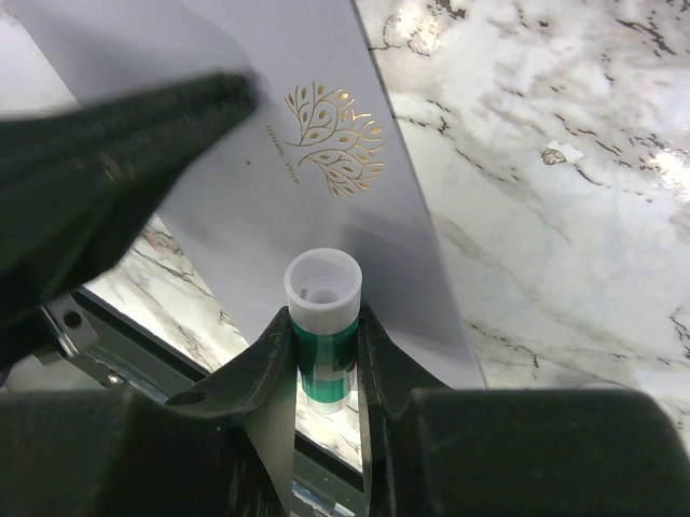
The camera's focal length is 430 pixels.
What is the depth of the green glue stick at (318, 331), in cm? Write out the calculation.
Actual span ≈ 1.7 cm
Opposite edges: (294, 331), (356, 331)
Span in the image = 356 - 294 = 62 px
Distance = focal length · actual span / span in the image = 430 · 1.7 / 62 = 11.8 cm
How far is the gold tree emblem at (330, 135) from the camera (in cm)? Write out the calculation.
Actual span ≈ 3.1 cm
Opposite edges: (288, 95), (375, 178)
Span in the image = √((375 - 288)² + (178 - 95)²) = 120 px
Distance = focal length · actual span / span in the image = 430 · 3.1 / 120 = 11.1 cm
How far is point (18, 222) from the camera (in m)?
0.084
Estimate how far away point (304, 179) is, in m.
0.123
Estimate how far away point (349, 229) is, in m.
0.128
